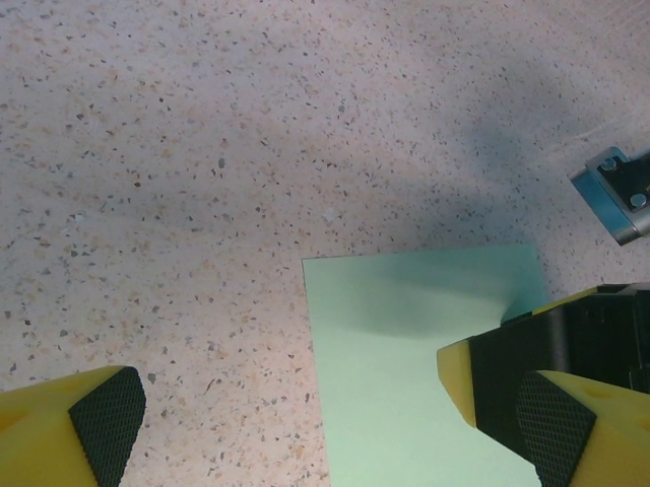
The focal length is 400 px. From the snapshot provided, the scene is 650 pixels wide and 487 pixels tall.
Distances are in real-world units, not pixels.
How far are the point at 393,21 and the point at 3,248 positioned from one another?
0.266m

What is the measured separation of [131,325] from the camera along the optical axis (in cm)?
16.8

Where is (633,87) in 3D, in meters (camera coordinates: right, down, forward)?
(0.331, -0.167, 0.421)

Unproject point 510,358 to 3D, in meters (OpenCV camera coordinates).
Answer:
(0.070, 0.044, 0.149)

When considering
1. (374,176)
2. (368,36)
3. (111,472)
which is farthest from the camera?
(368,36)

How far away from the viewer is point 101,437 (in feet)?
0.252

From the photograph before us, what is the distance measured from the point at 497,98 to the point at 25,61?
0.997ft

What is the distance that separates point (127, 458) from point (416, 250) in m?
0.192

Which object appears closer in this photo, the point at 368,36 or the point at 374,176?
the point at 374,176

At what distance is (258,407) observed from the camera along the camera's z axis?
7.23 inches

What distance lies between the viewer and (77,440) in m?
0.070

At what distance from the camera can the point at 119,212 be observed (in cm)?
17.5

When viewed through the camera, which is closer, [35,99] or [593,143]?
[35,99]

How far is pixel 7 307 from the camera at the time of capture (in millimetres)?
150

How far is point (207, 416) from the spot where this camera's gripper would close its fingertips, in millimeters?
105

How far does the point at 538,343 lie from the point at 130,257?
16.8cm

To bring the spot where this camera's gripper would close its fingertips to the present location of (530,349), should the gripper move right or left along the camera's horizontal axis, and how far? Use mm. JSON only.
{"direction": "right", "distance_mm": 74}

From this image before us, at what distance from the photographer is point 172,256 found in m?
0.181

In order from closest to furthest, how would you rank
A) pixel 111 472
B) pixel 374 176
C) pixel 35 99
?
pixel 111 472
pixel 35 99
pixel 374 176

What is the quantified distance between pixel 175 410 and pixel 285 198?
0.374ft

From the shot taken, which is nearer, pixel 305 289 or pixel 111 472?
pixel 111 472

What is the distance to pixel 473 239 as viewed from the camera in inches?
10.56

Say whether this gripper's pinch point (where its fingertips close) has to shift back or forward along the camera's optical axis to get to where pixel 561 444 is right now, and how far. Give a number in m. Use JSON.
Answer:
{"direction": "back", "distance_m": 0.017}

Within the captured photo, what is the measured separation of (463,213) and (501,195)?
4.4 cm

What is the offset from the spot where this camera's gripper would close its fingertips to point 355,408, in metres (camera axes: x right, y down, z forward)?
(0.015, 0.052, 0.112)

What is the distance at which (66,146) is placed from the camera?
0.171 metres

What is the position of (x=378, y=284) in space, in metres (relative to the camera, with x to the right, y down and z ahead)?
(0.031, 0.024, 0.227)
